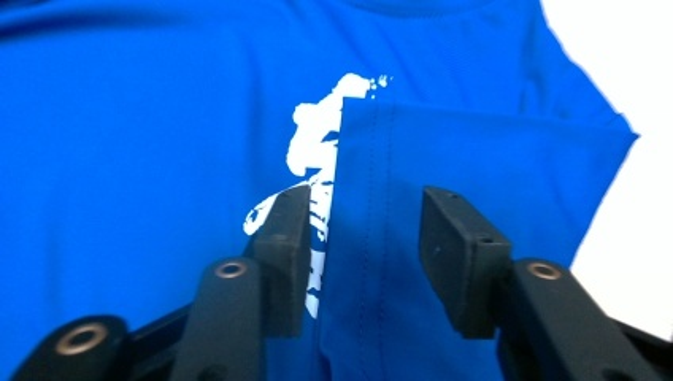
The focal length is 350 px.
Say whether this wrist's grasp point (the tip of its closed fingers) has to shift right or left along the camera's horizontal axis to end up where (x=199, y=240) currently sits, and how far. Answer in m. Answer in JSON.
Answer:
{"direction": "left", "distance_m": 0.055}

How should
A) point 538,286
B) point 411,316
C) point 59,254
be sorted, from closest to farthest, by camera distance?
point 538,286 < point 411,316 < point 59,254

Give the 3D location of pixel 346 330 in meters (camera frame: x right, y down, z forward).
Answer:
(0.003, 0.037, 0.090)

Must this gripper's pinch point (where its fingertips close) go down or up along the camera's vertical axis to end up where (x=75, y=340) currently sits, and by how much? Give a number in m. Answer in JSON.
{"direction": "down", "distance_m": 0.017}

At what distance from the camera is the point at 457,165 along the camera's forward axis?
0.11 m

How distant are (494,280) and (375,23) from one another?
4.90 inches

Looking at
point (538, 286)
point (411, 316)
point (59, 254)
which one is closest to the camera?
point (538, 286)

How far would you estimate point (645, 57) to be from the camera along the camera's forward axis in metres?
0.16

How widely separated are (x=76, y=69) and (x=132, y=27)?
0.03 meters

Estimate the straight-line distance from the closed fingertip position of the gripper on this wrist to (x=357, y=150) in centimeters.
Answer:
2.4

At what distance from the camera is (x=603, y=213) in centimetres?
13.0

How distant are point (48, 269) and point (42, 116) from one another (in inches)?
2.29

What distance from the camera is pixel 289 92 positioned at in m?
0.14

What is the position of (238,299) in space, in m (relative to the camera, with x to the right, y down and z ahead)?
(-0.017, 0.019, 0.059)

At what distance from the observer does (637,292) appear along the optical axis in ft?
0.40

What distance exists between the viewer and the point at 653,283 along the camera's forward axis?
123 millimetres

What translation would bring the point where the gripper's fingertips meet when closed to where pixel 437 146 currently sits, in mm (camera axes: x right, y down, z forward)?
(25, -21, 3)

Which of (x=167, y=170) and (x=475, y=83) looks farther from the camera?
(x=475, y=83)

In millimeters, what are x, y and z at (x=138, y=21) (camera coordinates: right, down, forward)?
(-83, -71, 144)

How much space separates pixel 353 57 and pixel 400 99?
27 mm

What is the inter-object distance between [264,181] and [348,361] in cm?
6.6

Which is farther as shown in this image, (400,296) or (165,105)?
(165,105)

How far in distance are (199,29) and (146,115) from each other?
0.04 meters

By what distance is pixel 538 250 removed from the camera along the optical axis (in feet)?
0.34

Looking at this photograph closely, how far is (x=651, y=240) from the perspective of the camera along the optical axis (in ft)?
0.42

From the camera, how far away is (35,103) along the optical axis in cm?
12.9

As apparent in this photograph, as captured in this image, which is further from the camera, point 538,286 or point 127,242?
point 127,242
